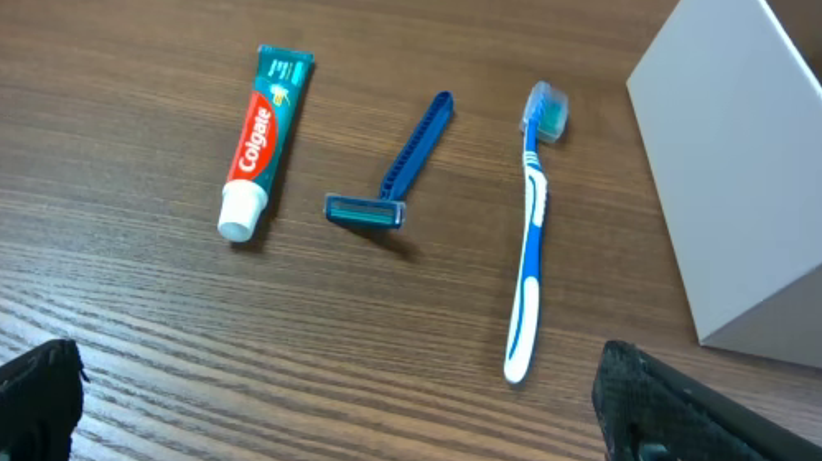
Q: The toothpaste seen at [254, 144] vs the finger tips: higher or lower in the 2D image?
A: higher
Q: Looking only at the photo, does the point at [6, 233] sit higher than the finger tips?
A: yes
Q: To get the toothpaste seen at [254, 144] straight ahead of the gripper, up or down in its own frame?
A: down
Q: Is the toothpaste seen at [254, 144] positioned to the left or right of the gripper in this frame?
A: left
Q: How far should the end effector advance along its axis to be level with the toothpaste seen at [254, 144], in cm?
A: 18 centimetres
